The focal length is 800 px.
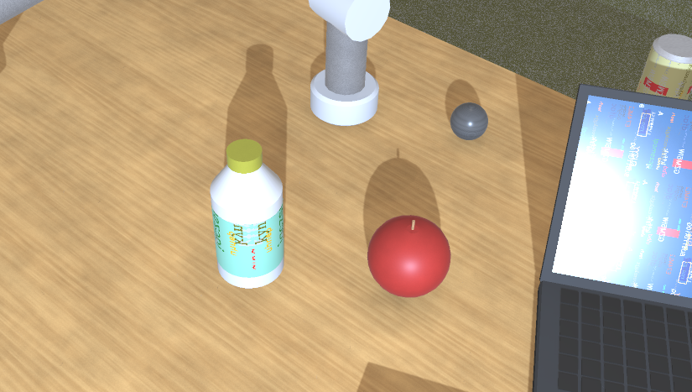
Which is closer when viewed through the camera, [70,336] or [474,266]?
[70,336]

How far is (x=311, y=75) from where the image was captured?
3.278ft

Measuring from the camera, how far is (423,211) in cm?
82.8

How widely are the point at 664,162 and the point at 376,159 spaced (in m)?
0.305

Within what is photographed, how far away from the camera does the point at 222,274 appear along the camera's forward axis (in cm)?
74.8

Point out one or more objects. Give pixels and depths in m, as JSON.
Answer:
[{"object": "bottle", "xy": [247, 217], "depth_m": 0.681}, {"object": "ball", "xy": [469, 121], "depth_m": 0.887}]

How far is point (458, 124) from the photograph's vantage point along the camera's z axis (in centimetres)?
89.3

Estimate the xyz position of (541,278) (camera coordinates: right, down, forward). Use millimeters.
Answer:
(183, 77, 749)

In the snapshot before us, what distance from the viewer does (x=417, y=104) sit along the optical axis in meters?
0.964

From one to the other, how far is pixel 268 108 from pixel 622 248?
43.3cm

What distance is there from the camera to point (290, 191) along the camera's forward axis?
0.842 meters

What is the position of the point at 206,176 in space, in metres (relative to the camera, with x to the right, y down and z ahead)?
(-0.149, -0.021, 0.854)

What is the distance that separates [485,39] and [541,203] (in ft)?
6.586

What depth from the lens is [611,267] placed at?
736 mm

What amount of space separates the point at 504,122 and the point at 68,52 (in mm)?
554

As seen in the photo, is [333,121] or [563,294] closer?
[563,294]

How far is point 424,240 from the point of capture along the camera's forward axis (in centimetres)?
70.2
